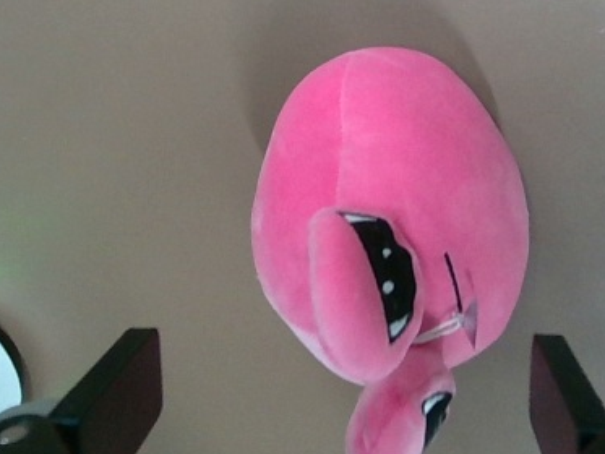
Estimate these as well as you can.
**Zoomed in at the bottom of this image and scrolling up, which of the pink toy or the ear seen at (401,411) comes into view first?
A. the ear
B. the pink toy**
A.

**Which thirds line could the ear reach without crossing the centre of the frame: left or right?
A. right
B. left**
A.

**Which way should I slide the crop box to centre the ear, right or left?
A. left
B. right**
B.

